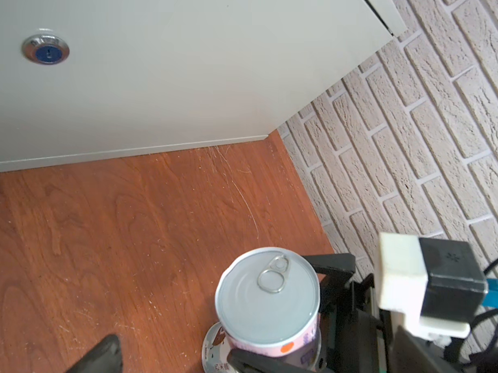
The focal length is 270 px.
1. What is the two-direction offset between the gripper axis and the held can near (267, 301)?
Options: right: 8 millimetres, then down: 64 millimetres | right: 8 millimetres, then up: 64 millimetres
right: 8 millimetres, then down: 64 millimetres
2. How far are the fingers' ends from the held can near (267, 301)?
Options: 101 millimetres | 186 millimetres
101 millimetres
